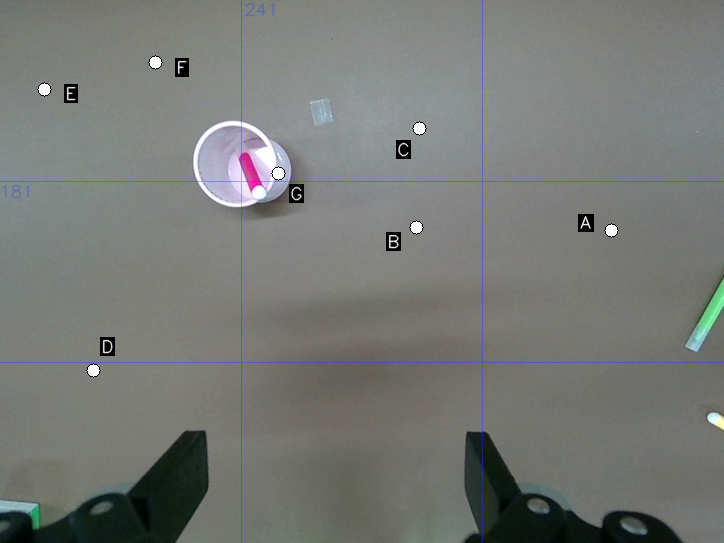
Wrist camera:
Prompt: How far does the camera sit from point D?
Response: 24.4 in.

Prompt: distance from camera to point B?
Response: 22.5 in.

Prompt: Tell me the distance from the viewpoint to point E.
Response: 21.7 in.

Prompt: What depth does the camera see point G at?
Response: 19.9 in.

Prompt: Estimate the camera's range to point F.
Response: 21.3 in.

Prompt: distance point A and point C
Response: 11.1 in.

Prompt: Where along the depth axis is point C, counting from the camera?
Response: 21.6 in.

